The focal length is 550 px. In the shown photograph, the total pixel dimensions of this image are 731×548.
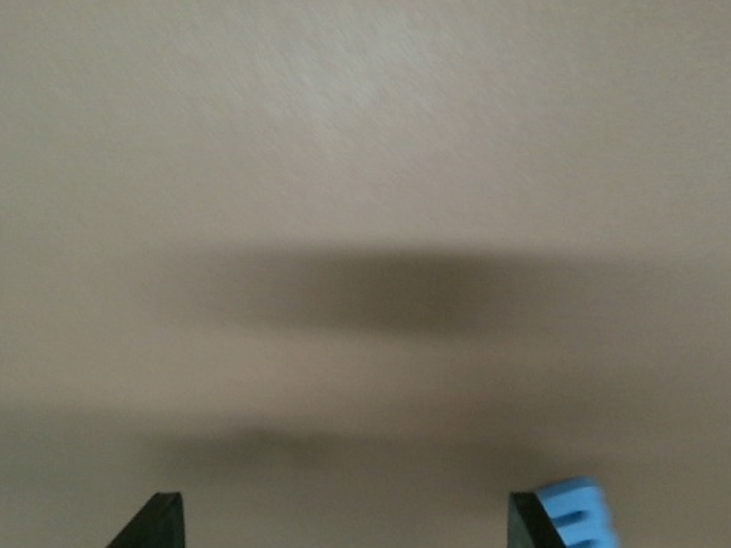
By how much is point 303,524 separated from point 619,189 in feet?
0.583

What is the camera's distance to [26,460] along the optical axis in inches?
8.69

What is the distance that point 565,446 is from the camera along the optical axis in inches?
8.28

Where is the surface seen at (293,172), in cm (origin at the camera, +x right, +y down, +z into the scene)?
(-2.5, -3.6, 19.7)

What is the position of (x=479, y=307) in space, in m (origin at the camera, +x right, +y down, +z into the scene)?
(0.042, 0.012, 0.202)

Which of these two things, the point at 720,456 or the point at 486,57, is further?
the point at 720,456

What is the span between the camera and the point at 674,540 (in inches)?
8.48

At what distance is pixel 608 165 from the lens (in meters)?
0.191

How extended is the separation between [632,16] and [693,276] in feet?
0.305

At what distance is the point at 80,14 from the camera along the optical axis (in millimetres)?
191

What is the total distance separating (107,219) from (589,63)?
17.8cm

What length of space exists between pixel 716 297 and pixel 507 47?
11.8 cm

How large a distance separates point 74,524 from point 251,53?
0.653ft

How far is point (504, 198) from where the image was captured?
7.67 inches

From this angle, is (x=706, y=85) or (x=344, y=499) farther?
(x=344, y=499)

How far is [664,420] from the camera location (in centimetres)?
20.7

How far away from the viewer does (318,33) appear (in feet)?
0.618

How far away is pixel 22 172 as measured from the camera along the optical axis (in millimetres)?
201

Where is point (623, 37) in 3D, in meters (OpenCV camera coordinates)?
(0.087, -0.079, 0.184)

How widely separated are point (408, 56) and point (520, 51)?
0.124 feet
